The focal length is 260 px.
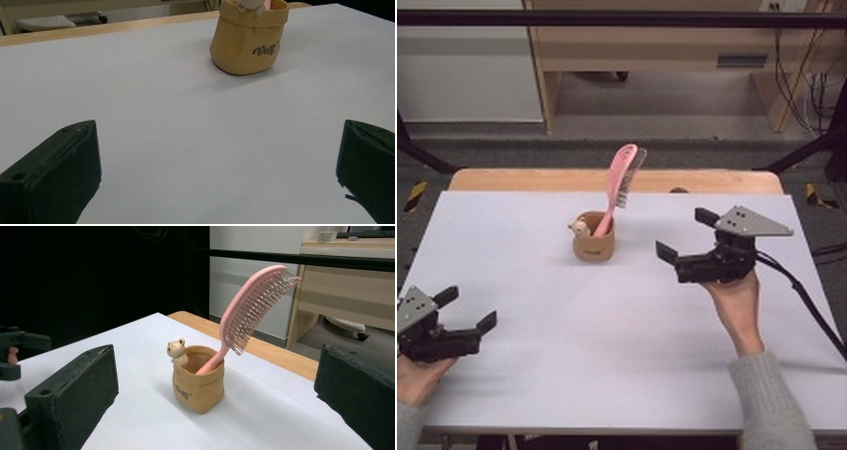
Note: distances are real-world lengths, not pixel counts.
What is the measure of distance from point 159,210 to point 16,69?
0.24 meters

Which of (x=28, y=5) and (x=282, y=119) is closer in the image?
(x=282, y=119)

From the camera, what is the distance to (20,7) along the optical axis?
1163 millimetres

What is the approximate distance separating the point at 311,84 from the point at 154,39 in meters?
0.22

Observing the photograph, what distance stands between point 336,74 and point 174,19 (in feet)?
0.99

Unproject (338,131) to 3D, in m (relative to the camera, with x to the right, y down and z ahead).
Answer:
(0.134, 0.018, 0.248)

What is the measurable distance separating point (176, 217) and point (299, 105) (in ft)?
0.59

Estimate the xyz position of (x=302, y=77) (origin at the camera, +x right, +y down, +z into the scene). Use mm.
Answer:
(130, -43, 326)

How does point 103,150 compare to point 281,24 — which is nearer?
point 103,150

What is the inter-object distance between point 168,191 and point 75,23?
6.807 feet

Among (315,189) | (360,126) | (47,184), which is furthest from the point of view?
(315,189)

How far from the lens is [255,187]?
18.6cm

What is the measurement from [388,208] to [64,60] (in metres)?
0.33

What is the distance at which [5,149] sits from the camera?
0.19 meters

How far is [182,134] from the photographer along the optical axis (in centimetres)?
22.4

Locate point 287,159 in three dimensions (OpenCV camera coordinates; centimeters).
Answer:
(7.3, 3.9, 21.2)

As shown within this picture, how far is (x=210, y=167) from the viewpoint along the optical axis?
198 mm

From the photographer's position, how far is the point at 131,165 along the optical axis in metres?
0.19

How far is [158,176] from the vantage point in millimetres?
187

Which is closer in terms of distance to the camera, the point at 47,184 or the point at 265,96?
the point at 47,184

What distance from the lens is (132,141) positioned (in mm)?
212

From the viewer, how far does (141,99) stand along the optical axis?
260 mm

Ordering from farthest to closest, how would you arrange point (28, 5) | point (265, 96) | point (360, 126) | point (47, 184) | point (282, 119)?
1. point (28, 5)
2. point (265, 96)
3. point (282, 119)
4. point (360, 126)
5. point (47, 184)
